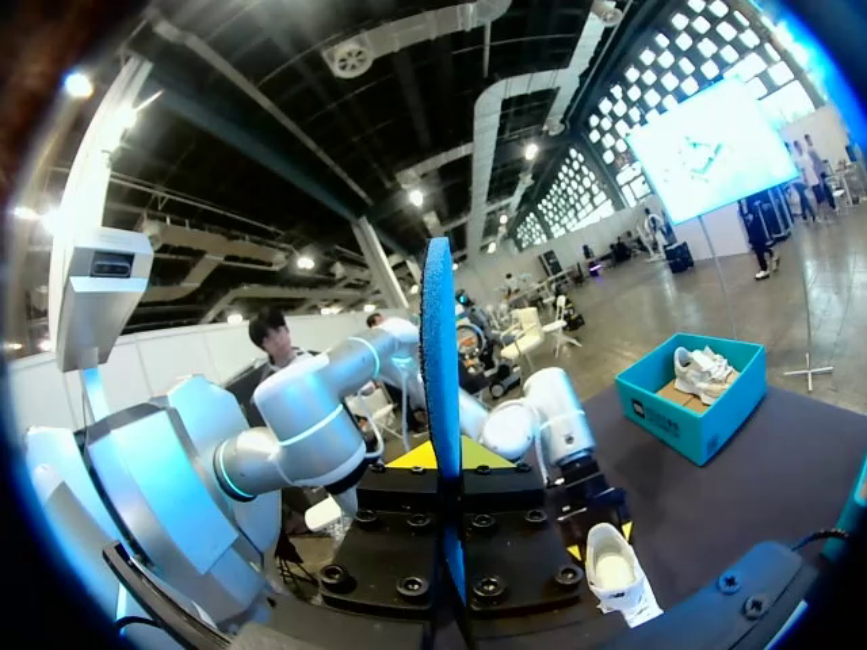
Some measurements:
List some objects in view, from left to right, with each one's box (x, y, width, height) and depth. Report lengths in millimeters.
beige chair: [500, 307, 45, 64]; 3012 mm
beige chair: [542, 295, 41, 63]; 3875 mm

